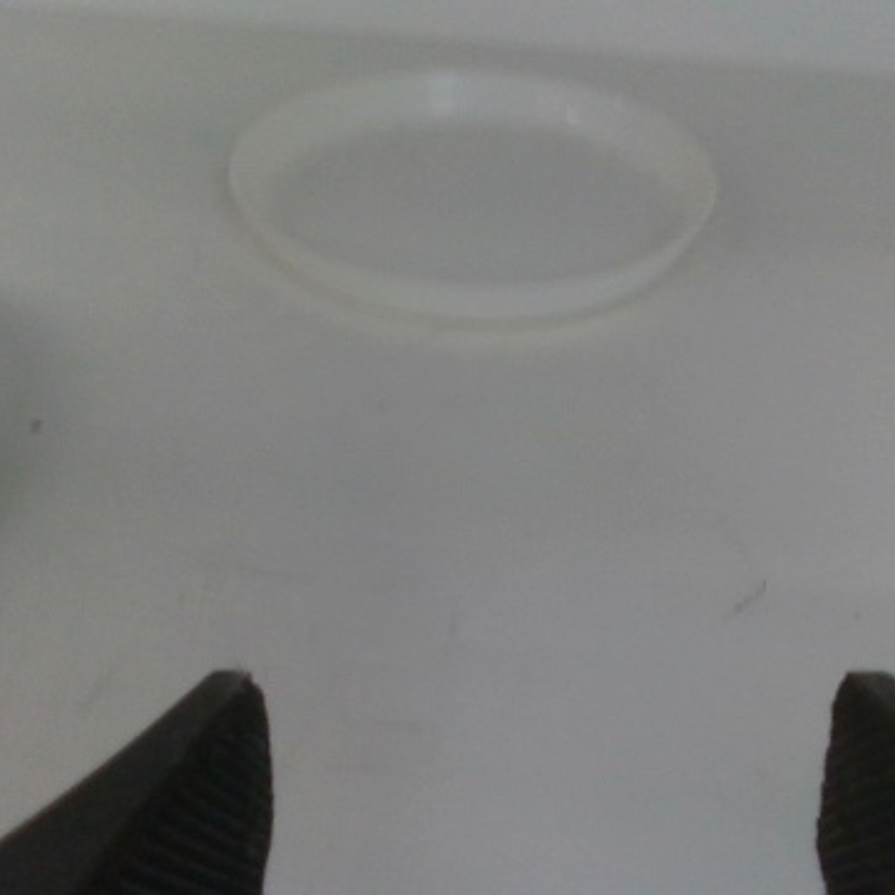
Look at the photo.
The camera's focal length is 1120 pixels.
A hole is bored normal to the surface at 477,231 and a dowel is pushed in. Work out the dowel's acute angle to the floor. Roughly 89°
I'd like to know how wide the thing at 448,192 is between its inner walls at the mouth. Roughly 17 cm
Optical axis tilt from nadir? Roughly 49°
